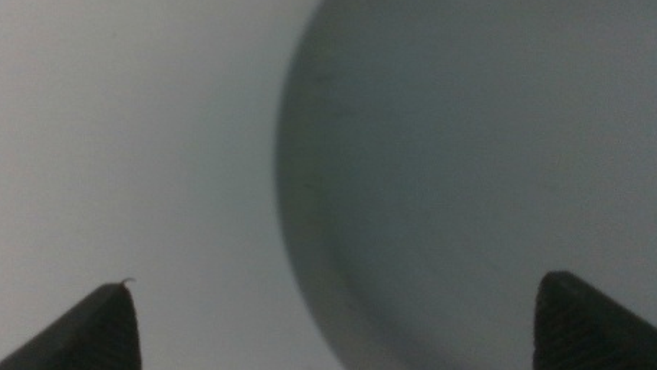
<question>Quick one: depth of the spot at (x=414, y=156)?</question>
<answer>That's 22.1cm.</answer>
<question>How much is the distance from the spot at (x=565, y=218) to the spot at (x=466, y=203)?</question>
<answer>Straight line: 3.5cm.</answer>
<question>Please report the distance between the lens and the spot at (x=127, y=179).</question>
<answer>The depth is 21.3cm.</answer>
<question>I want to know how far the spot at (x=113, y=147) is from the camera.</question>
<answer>21.3cm or so.</answer>
